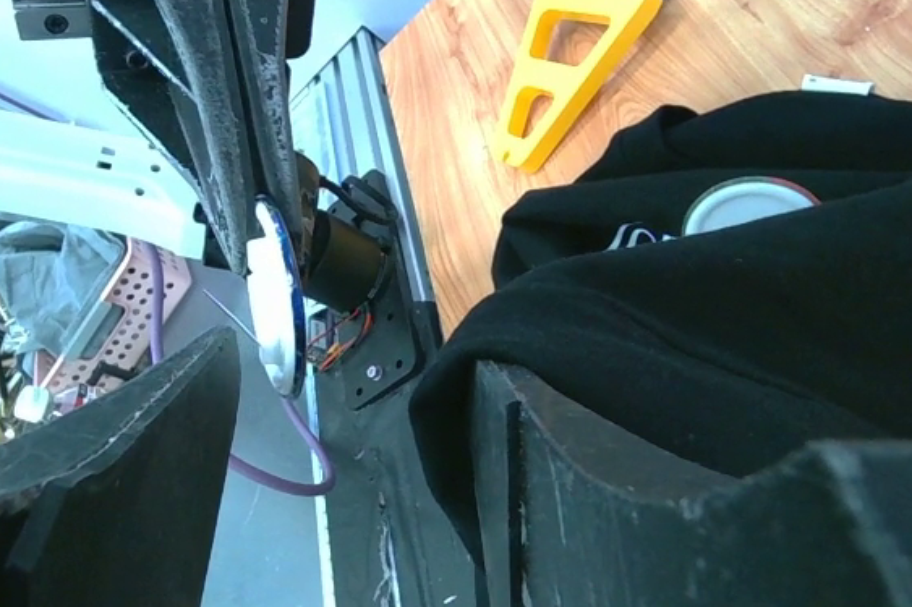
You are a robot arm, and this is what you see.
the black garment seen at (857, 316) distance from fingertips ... 15.3 centimetres
